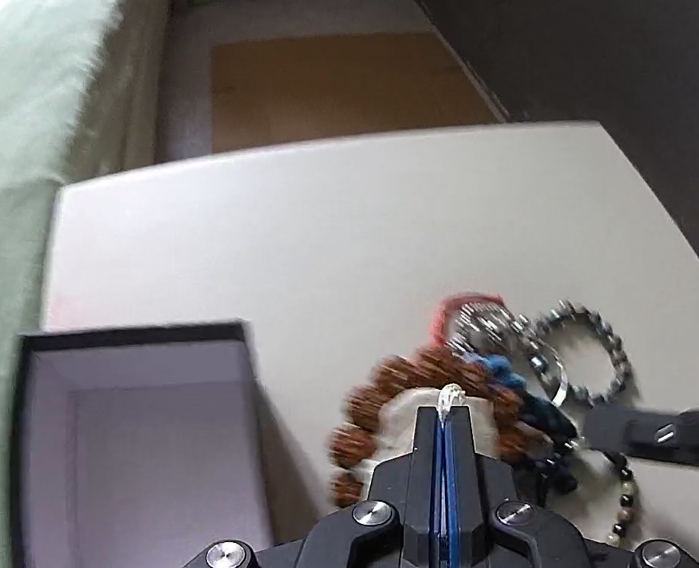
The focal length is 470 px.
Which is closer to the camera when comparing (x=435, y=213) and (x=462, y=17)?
(x=435, y=213)

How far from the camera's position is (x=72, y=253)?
249mm

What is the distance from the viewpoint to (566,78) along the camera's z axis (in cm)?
81.9

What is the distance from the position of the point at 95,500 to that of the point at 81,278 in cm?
12.5

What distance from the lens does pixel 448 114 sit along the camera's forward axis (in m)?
1.05

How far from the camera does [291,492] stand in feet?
0.63

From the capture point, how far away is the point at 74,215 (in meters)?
0.26

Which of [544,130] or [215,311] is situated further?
[544,130]

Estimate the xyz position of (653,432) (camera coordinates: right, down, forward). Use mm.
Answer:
(98, 50, 125)

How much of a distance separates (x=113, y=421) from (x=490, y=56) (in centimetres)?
118.1

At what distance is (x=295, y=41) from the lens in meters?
1.19

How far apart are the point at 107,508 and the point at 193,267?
0.13 meters

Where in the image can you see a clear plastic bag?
(406, 417)

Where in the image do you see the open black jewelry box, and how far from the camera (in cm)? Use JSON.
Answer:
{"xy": [132, 455], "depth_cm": 18.5}

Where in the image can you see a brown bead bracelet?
(360, 417)

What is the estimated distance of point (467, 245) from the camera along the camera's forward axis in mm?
273

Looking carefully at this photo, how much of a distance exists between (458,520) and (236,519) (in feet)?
0.43

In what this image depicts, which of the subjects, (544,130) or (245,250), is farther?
(544,130)

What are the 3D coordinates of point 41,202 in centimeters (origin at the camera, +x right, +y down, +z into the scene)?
(-21.8, -5.6, 27.3)

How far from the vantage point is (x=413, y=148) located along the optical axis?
0.32 meters
